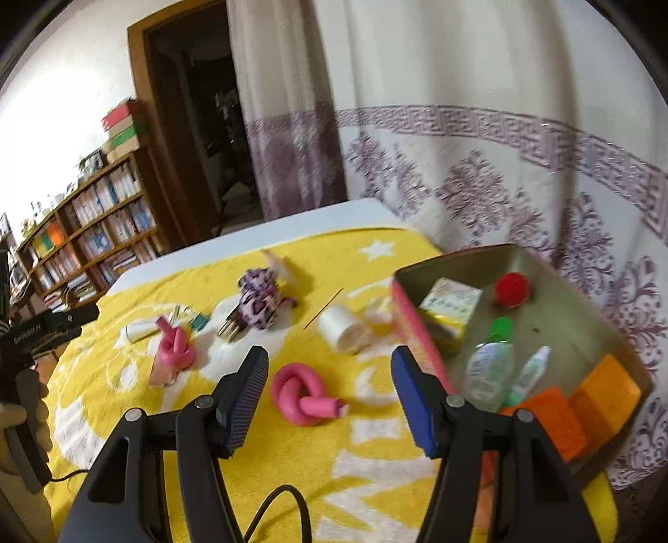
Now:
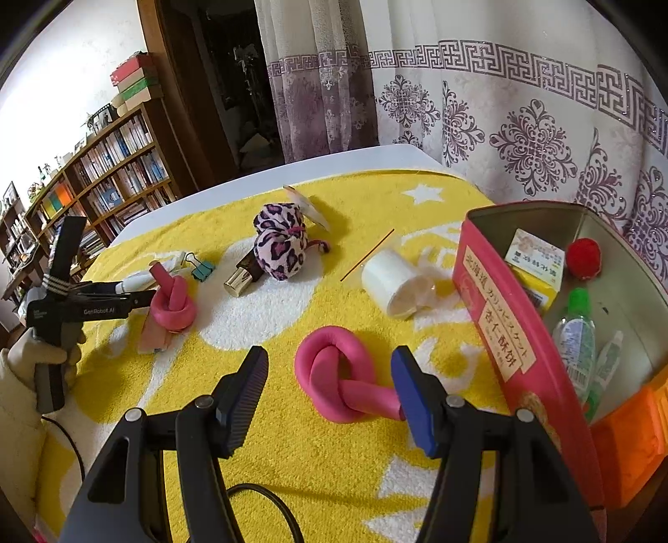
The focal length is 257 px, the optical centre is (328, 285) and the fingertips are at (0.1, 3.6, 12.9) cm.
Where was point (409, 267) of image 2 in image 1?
[351, 317]
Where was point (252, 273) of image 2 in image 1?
[239, 324]
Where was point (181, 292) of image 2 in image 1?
[182, 339]
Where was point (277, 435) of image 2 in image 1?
[260, 439]
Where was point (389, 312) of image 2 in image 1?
[337, 350]
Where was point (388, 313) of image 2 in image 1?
[337, 352]
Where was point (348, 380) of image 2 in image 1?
[308, 398]
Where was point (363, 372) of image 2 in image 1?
[318, 393]
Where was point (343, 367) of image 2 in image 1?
[304, 390]
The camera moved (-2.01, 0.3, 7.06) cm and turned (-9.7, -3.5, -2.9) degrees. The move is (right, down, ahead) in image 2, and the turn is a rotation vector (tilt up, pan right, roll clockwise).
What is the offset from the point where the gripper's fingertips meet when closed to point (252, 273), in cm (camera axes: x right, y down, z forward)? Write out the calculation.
Match in image 1: (239, 324)
Lens distortion: small
Corrected for the turn = (239, 324) rotated by (9.7, 3.5, 2.9) degrees = (256, 276)
Disparity in x = 256 - 252 = 4 px, too small to triangulate
Depth by eye ≈ 23.4 cm
Right of the camera ≈ -7.2 cm
Down from the camera ≈ -1.1 cm
From the fingertips = (right, down, depth) - fingertips = (-7.2, -1.1, 23.4) - (0.1, 3.6, 12.9) = (-7.3, -4.7, 10.5) cm
Would the fingertips close on that exact spot? no
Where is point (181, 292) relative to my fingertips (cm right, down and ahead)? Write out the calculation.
Match in image 1: (182, 339)
Lens distortion: too large to triangulate
Depth by eye ≈ 21.6 cm
Right of the camera ≈ -14.0 cm
Down from the camera ≈ 0.7 cm
From the fingertips = (right, down, depth) - fingertips = (-14.0, 0.7, 21.6) - (0.1, 3.6, 12.9) = (-14.1, -2.9, 8.7) cm
Would the fingertips close on that exact spot? no
